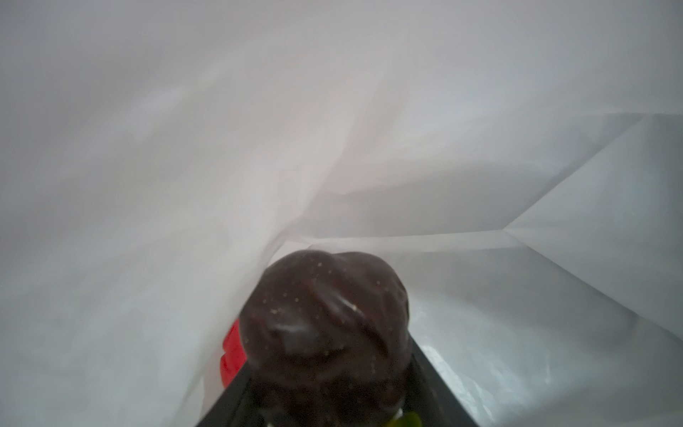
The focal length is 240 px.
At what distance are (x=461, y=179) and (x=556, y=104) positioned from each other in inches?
3.54

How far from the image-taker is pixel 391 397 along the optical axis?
0.065m

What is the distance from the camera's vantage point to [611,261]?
153mm

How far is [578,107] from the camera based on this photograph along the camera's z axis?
18.4 cm

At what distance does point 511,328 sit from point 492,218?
0.239 ft

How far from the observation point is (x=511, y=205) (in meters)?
0.183

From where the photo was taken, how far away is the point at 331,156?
0.271 m

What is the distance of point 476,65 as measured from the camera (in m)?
0.231

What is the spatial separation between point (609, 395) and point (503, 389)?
0.052 metres

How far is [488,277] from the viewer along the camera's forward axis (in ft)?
0.577

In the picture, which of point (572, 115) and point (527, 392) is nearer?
point (527, 392)

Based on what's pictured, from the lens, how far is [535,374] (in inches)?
5.94

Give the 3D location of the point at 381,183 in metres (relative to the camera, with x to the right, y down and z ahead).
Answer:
(0.043, -0.025, 0.231)

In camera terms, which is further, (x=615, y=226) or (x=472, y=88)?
(x=472, y=88)

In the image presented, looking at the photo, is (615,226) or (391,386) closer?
(391,386)

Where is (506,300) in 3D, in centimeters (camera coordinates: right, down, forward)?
(11.9, 5.9, 16.8)

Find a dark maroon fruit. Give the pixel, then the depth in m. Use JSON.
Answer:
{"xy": [325, 325], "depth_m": 0.062}

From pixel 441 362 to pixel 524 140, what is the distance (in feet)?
0.570
